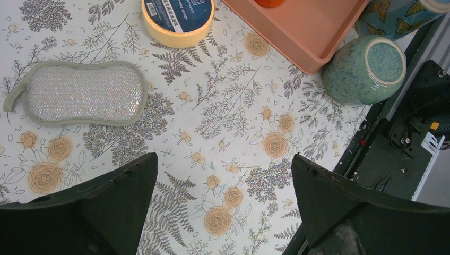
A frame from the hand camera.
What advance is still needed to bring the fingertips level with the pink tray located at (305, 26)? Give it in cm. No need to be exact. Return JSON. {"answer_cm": 31}
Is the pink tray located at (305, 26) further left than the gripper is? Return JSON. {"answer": false}
